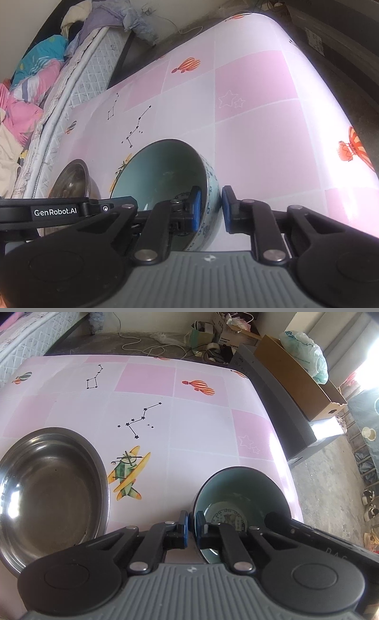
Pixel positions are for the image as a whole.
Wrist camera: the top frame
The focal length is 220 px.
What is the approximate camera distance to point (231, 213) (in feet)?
0.326

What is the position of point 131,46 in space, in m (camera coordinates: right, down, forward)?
(-0.445, -0.785, 1.443)

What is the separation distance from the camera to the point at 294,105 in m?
0.201

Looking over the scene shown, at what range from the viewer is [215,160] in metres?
0.228

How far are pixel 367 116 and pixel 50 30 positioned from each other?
7.426 ft

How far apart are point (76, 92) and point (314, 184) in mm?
1073

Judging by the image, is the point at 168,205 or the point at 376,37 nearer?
the point at 168,205

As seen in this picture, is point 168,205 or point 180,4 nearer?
point 168,205

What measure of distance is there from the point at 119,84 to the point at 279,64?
0.396 meters

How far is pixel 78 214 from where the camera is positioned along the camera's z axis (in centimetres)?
15.1

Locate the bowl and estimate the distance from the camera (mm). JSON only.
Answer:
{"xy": [160, 172], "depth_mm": 187}

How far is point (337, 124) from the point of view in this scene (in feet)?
0.581

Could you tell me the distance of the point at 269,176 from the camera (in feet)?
0.607

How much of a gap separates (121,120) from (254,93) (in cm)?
26.3

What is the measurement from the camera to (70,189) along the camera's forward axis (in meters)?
0.345

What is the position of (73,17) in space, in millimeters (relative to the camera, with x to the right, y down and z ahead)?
(-915, -1015, 1261)

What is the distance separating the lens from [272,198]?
175 millimetres

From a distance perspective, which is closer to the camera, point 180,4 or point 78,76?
point 78,76
